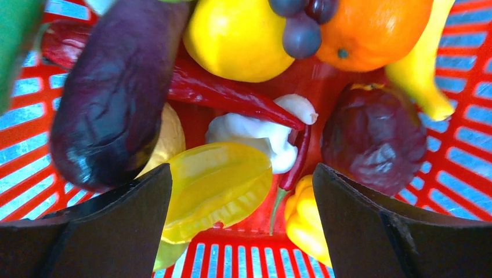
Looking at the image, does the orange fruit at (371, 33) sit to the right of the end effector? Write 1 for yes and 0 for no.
1
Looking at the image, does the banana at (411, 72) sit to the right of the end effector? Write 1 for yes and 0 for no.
1
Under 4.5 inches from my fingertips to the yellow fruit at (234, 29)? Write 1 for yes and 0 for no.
1
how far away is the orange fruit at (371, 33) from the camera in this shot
about 5.4 inches
